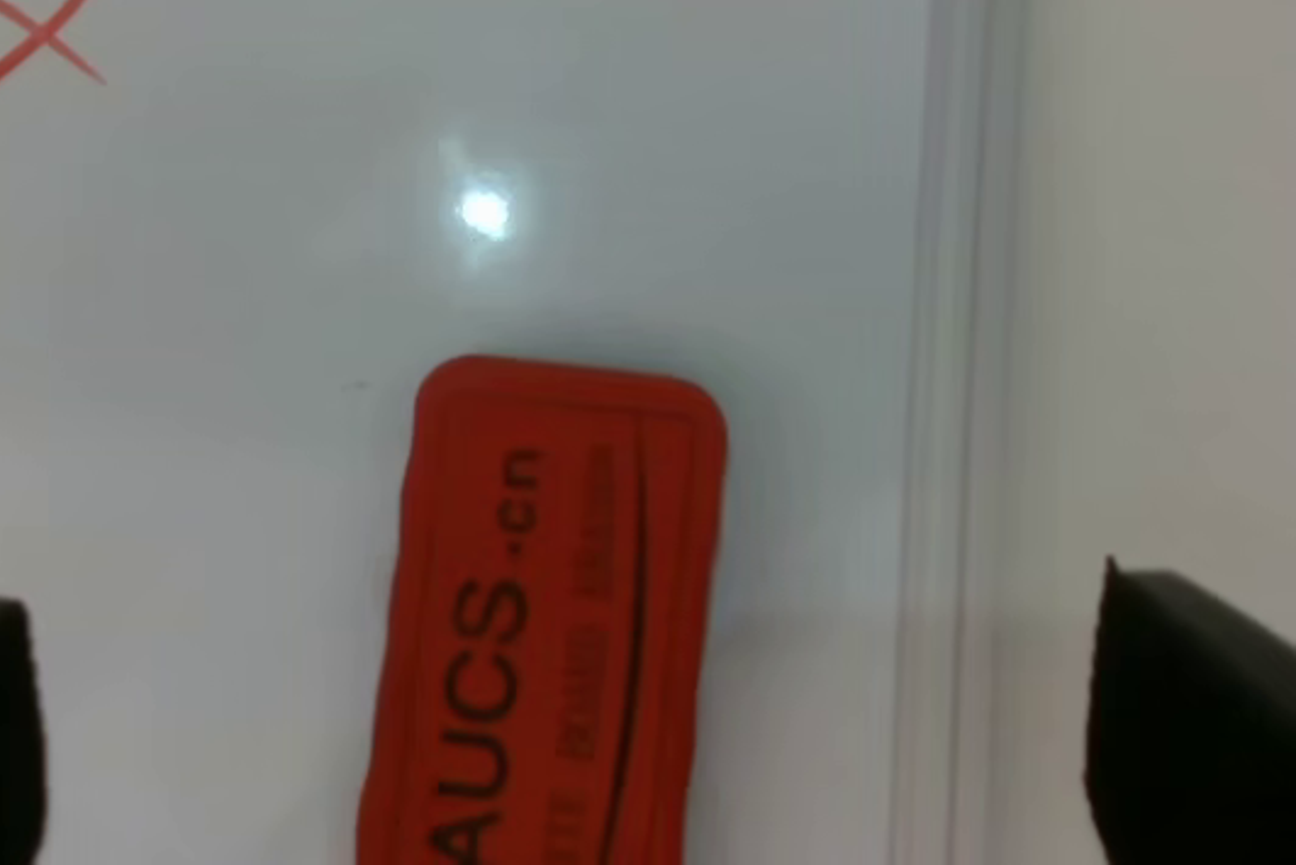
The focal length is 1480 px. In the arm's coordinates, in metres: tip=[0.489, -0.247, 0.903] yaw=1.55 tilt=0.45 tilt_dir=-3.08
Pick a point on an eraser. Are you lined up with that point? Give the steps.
Eraser: at (556, 634)
Spot straight below the gripper: (539, 496)
Gap right in the picture ≈ 0.003 m
Gap up in the picture ≈ -0.024 m
Picture right, in the arm's axes = (cos(yaw), sin(yaw)) = (cos(1.55), sin(1.55)) = (0.021, 1.000)
Picture up, in the arm's axes = (-sin(yaw), cos(yaw)) = (-1.000, 0.021)
Move = gap right × picture right + gap up × picture up = 0.003 × (0.021, 1.000) + (-0.024) × (-1.000, 0.021) = (0.024, 0.002) m
New position = tip + move = (0.489, -0.247) + (0.024, 0.002) = (0.513, -0.245) m
Length of the move = √(0.024² + 0.002²) = 0.024 m
Lined up (within 0.02 m)? 0.024 ≥ 0.02, so no
